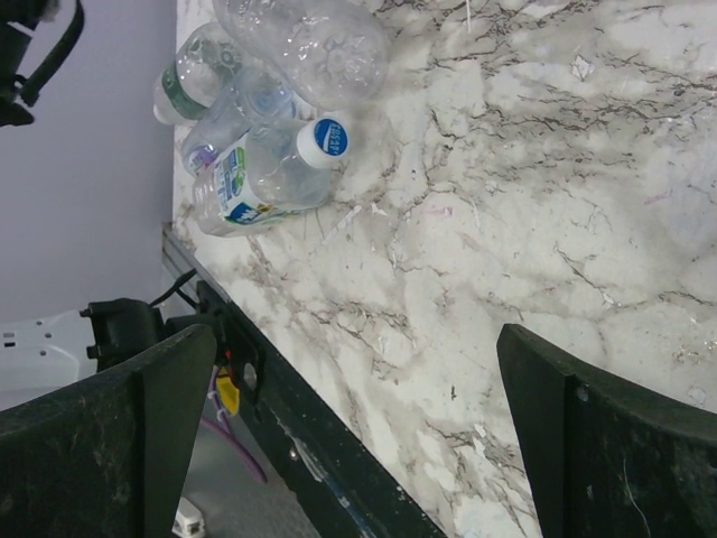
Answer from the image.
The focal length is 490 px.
Is the point at (21, 473) out past 10cm from the camera?
no

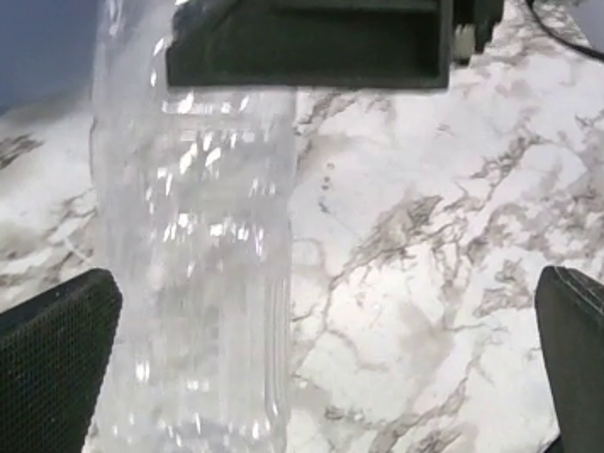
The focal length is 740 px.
Is the point at (121, 263) out past 10cm from the camera?
yes

